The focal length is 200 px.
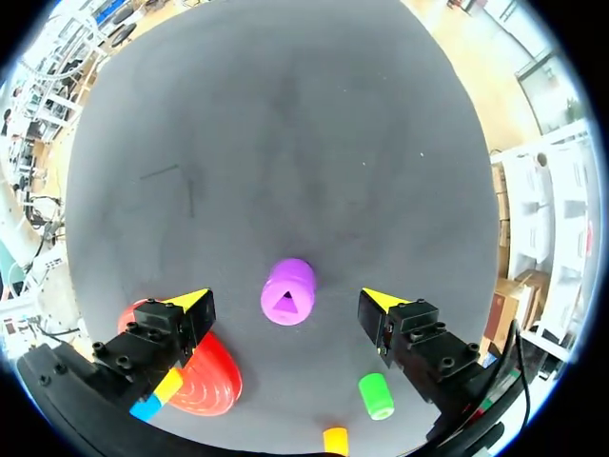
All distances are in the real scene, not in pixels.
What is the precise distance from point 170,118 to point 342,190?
19.2cm

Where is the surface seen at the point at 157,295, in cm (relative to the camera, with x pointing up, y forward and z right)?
(-7.9, 17.0, -14.6)

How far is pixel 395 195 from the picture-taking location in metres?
0.150

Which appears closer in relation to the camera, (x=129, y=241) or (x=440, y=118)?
(x=440, y=118)

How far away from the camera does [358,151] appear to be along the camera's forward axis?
15.3cm

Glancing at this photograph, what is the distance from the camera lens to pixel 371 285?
0.503 ft

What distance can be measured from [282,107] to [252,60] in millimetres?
76

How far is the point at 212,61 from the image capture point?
16.1 cm

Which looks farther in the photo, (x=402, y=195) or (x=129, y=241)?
(x=129, y=241)

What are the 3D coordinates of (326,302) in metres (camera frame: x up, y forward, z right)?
(-0.066, 0.157, 0.028)

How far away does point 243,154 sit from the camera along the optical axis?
16.0 cm

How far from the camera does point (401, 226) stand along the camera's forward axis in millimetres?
150

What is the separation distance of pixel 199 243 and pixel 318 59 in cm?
21.3

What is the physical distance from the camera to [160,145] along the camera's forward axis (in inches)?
6.61

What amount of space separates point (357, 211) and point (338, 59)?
0.157 metres

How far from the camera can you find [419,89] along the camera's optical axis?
14.4 cm

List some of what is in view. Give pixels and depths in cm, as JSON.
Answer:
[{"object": "purple cylinder", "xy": [286, 291], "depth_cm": 11.2}]
